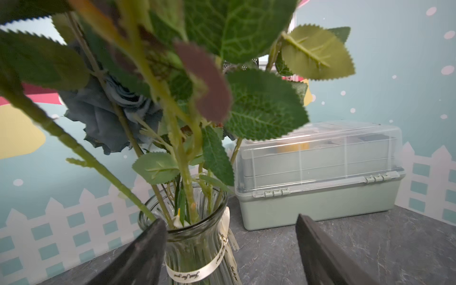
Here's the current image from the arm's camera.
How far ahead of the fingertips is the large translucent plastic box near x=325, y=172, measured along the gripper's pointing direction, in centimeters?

23.8

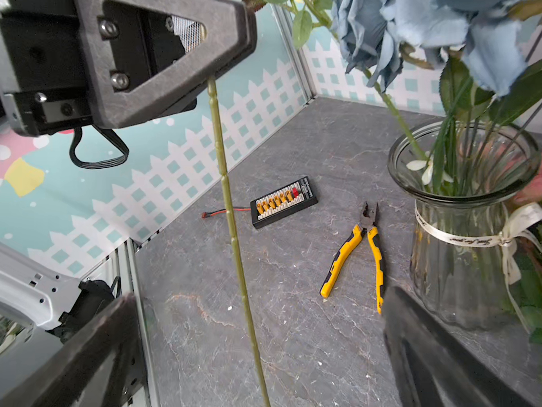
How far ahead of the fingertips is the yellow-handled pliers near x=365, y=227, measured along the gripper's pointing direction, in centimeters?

28.6

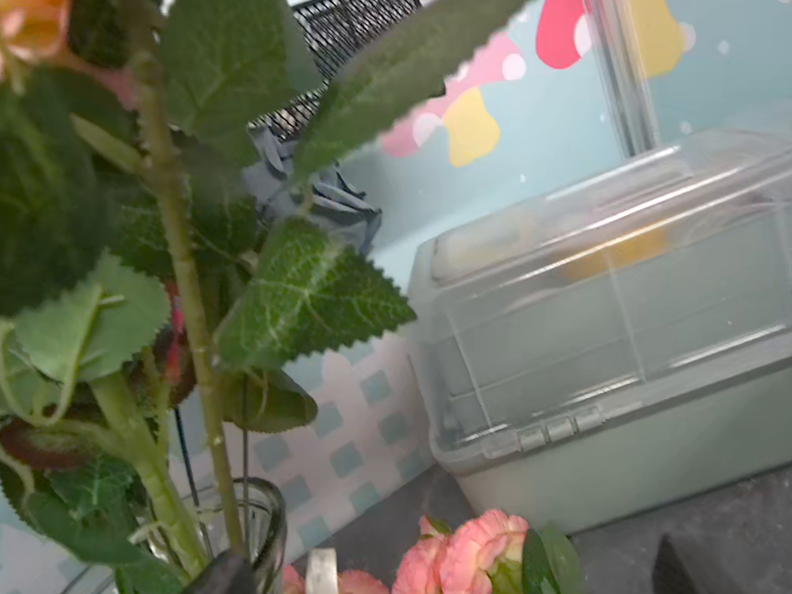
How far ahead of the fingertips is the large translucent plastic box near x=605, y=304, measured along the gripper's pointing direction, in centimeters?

24.3

